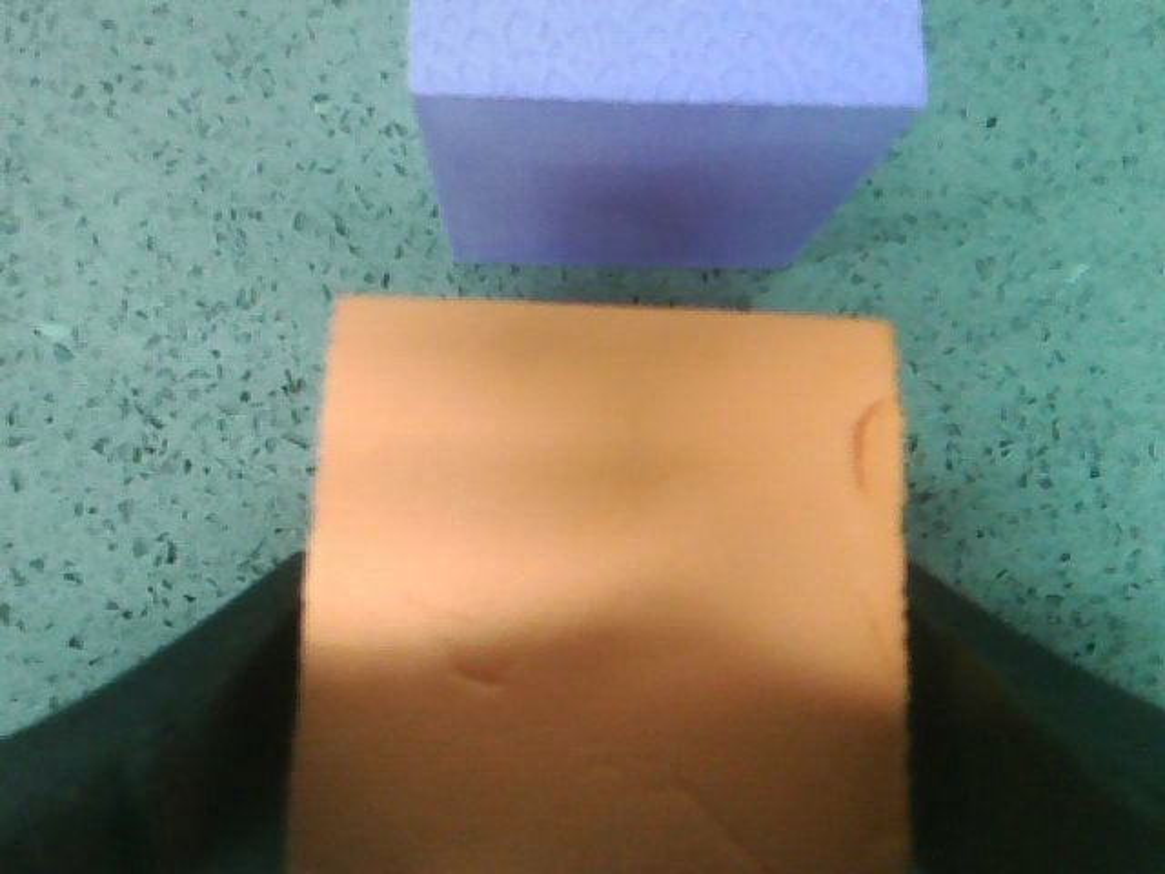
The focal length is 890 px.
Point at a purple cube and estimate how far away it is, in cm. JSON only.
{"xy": [601, 132], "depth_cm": 11.3}
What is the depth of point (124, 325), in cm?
15.9
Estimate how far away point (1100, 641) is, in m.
0.155
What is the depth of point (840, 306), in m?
0.165
